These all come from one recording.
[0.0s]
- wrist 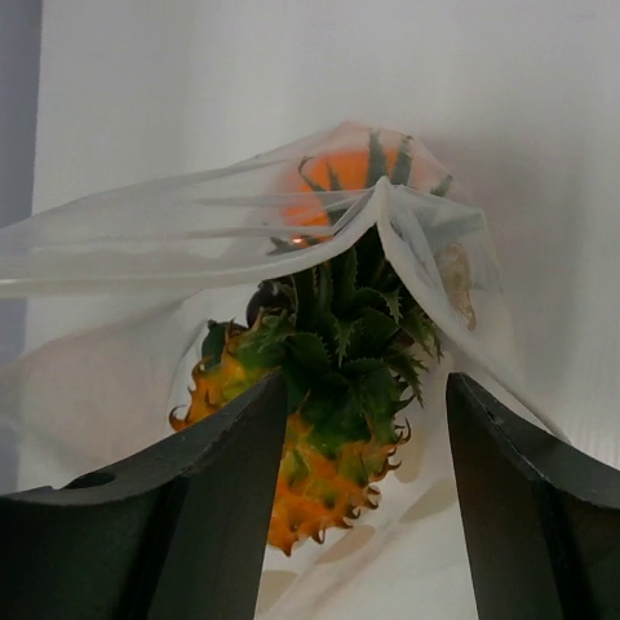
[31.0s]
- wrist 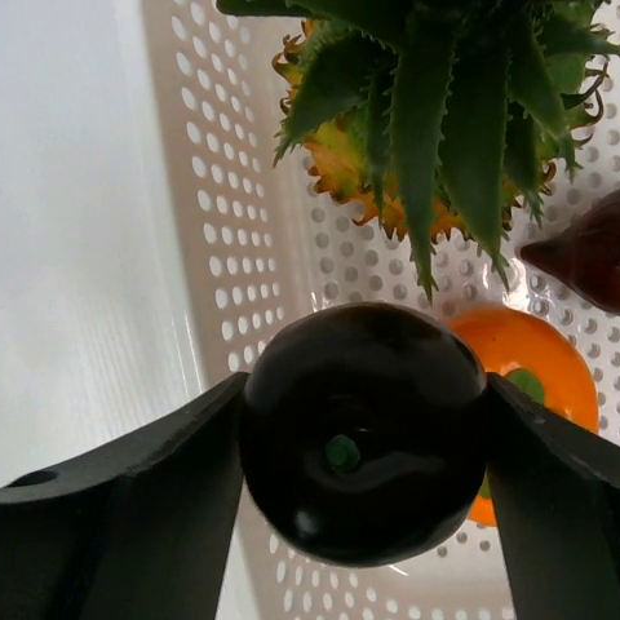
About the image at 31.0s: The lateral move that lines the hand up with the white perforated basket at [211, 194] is 5.5 cm to the left.
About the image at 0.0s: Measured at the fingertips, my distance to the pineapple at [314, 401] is 6.1 cm.
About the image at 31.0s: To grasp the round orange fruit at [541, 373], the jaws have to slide right.
